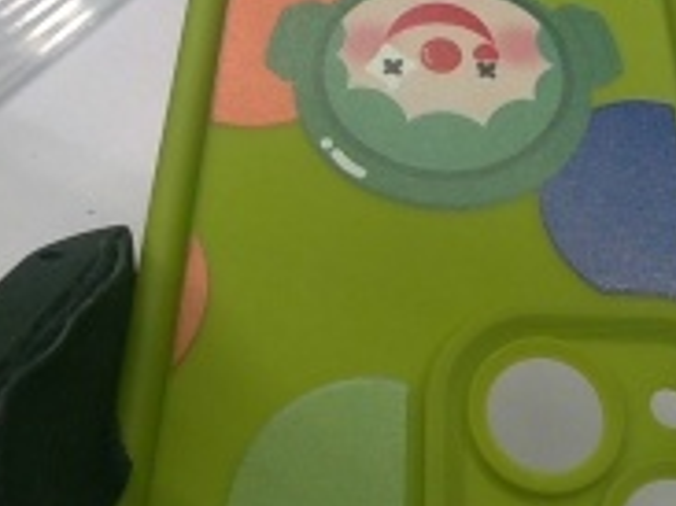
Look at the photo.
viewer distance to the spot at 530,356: 3.2 inches
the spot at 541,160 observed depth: 3.6 inches
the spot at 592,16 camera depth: 3.9 inches
